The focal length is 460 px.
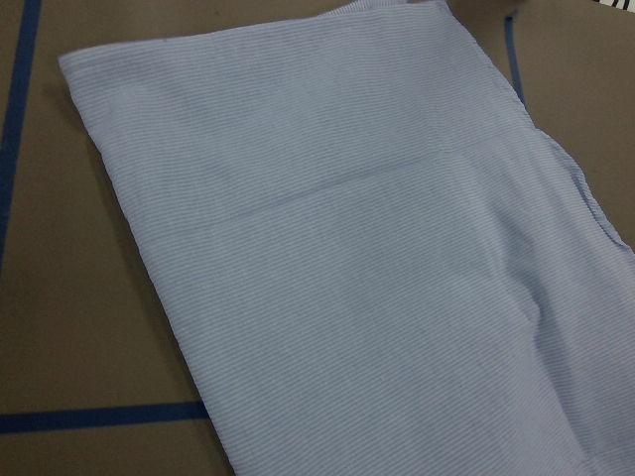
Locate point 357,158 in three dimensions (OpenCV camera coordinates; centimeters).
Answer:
(3.0, -6.2, 34.4)

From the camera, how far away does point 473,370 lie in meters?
0.319

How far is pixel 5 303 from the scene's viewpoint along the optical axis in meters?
0.248

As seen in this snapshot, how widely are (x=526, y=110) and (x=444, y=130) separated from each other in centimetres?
10.0

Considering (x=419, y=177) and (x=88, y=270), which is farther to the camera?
(x=419, y=177)

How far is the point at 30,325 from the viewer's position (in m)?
0.249

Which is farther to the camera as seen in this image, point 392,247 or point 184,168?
point 392,247

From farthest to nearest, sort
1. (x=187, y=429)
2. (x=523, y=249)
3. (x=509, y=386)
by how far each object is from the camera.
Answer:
(x=523, y=249)
(x=509, y=386)
(x=187, y=429)

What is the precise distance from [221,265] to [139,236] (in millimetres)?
52

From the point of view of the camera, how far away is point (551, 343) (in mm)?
352

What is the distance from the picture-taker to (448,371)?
12.31 inches

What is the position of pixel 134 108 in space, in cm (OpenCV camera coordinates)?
(-12.0, -8.7, 30.2)

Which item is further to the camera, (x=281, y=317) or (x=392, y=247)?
(x=392, y=247)

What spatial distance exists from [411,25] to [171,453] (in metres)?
0.379

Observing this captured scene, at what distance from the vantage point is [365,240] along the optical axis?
0.319 metres

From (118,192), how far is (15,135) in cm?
6.8

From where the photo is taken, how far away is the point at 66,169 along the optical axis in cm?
27.9

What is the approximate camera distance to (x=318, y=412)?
0.278 meters

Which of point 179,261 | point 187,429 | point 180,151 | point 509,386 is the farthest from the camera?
point 509,386

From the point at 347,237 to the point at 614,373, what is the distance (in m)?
0.241

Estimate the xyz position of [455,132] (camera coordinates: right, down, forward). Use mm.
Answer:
(115, -90, 385)

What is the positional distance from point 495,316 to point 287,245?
164 mm

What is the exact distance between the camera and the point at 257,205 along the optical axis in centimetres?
30.5
